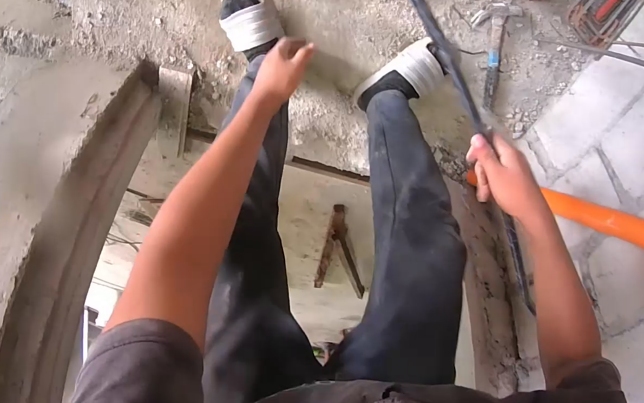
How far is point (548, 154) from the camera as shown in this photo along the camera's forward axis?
0.80 m

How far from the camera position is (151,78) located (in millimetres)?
744

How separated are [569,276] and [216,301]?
1.454ft

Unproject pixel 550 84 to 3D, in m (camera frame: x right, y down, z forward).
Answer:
(0.657, -0.308, 0.737)

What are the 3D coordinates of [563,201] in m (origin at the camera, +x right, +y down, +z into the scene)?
(0.539, 0.018, 0.600)

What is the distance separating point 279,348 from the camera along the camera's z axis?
1.327ft

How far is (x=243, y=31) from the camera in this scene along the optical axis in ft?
1.93

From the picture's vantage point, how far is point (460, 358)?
0.69 metres

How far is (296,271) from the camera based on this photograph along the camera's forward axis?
1.78 metres

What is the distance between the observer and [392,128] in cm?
64.8

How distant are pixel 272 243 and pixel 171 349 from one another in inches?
10.19

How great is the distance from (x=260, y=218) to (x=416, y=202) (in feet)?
0.84

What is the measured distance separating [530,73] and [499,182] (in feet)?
1.99

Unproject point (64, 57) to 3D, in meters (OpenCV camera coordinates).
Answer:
(-0.686, -0.361, 0.625)

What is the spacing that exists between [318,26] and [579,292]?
70.4cm

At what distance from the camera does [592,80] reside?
25.10 inches

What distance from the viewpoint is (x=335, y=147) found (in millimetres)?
983
